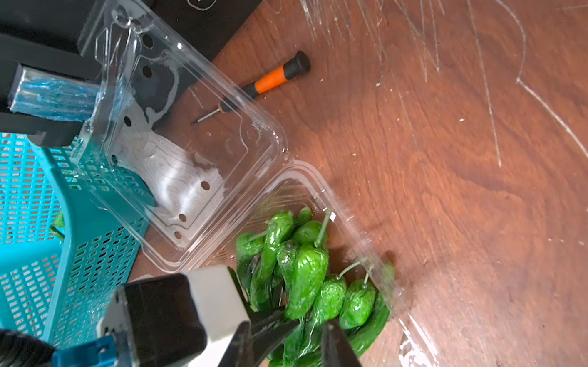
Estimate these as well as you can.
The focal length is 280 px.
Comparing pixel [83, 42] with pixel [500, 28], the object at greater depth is pixel [83, 42].
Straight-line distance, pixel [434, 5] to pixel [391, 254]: 0.15m.
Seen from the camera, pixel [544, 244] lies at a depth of 0.15m.
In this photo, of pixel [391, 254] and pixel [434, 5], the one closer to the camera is pixel [434, 5].
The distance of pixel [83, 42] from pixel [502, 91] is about 0.25m.
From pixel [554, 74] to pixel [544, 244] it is 0.08m.
